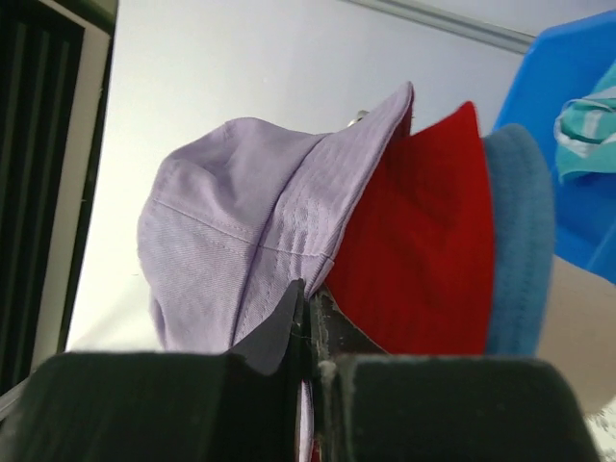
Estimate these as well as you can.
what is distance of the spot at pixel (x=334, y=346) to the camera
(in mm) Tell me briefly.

From the viewpoint of this photo, the spot at pixel (x=334, y=346) is 80 millimetres away.

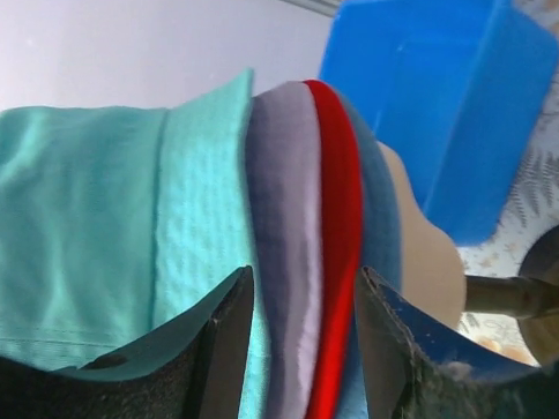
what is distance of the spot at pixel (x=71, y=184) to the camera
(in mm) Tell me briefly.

From the viewpoint of this photo, the spot at pixel (x=71, y=184) is 197 millimetres away.

